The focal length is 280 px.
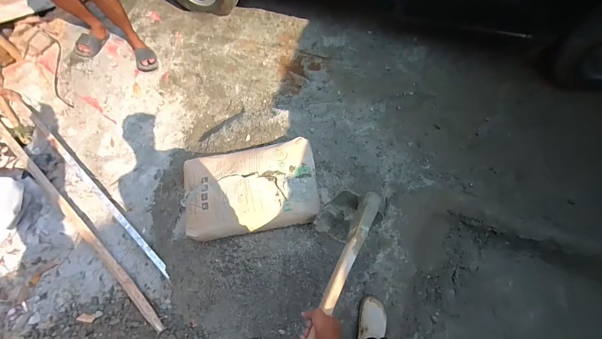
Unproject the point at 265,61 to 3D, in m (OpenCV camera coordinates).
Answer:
(-0.240, -0.723, 1.857)

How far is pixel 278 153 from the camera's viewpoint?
1162 mm

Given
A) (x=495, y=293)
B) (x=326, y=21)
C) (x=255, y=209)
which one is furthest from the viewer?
(x=326, y=21)

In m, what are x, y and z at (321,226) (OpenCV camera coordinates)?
(0.074, 0.213, 1.027)

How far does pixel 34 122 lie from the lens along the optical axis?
1.60m

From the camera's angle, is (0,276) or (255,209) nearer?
(255,209)

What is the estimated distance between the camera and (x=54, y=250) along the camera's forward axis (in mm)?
1446

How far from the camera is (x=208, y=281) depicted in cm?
121.8

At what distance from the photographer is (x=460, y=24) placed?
75.80 inches

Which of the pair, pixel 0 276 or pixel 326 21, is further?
pixel 326 21

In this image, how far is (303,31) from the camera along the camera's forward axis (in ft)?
6.38

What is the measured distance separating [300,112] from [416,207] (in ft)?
2.73

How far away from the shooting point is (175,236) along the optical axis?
133.9cm

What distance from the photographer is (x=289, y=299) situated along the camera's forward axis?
1148 millimetres

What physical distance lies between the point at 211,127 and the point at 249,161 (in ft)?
1.84

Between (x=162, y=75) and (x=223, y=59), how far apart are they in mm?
403

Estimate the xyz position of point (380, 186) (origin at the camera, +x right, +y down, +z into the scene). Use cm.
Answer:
(42.7, 9.2, 149.1)

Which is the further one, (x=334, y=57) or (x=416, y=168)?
(x=334, y=57)

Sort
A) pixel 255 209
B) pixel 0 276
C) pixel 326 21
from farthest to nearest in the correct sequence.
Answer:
pixel 326 21, pixel 0 276, pixel 255 209

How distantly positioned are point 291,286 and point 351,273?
0.943ft

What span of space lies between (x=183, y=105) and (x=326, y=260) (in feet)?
4.21

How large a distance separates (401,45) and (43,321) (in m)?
2.54

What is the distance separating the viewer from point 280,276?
1122mm
